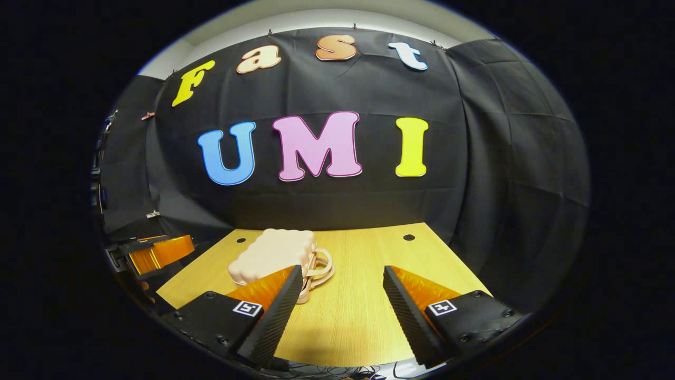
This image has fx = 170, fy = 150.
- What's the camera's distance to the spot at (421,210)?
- Close to 79.0 cm.
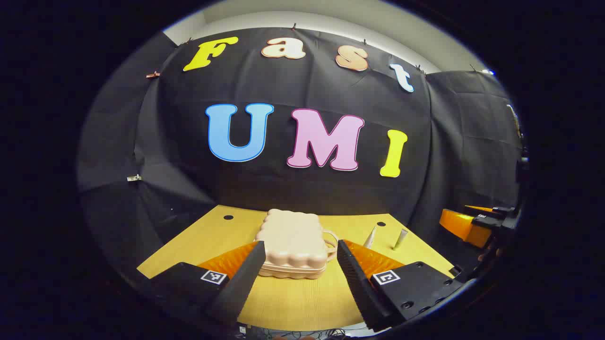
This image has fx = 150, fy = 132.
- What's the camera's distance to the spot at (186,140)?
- Close to 63.2 cm.
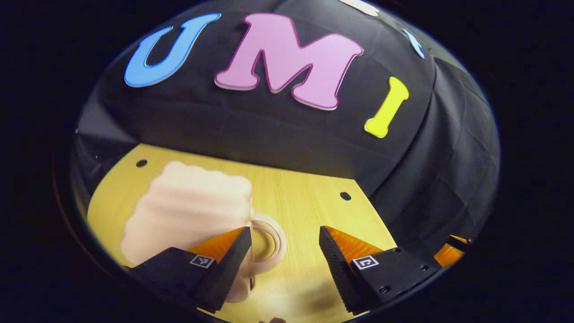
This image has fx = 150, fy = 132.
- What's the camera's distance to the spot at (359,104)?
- Close to 38.2 cm.
